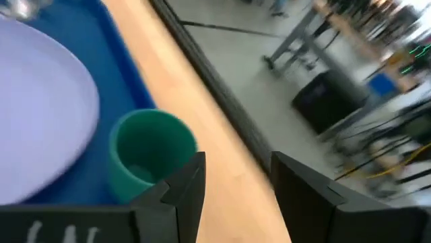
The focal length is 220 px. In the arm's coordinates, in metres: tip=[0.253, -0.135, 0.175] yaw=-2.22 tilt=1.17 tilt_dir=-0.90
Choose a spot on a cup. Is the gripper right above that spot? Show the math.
Cup: pixel (151, 158)
Spot straight below the gripper: (137, 241)
Offset right in the picture ~ -0.013 m (as if seen from straight overhead; perspective puts the point's pixel right of the landing spot)
Offset up in the picture ~ 0.078 m
Picture right, in the arm's axes = (cos(yaw), sin(yaw)) = (cos(-2.22), sin(-2.22)) = (-0.605, -0.797)
Picture up, in the arm's axes = (-sin(yaw), cos(yaw)) = (0.797, -0.605)
Move = offset right * picture right + offset up * picture up = -0.013 * (-0.605, -0.797) + 0.078 * (0.797, -0.605) = (0.070, -0.037) m
Target = tip + move = (0.253, -0.135) + (0.070, -0.037) = (0.323, -0.172) m
Distance to move = sqrt(0.070**2 + (-0.037)**2) = 0.079 m
Lined up (within 0.02 m)? 0.079 >= 0.02, so no
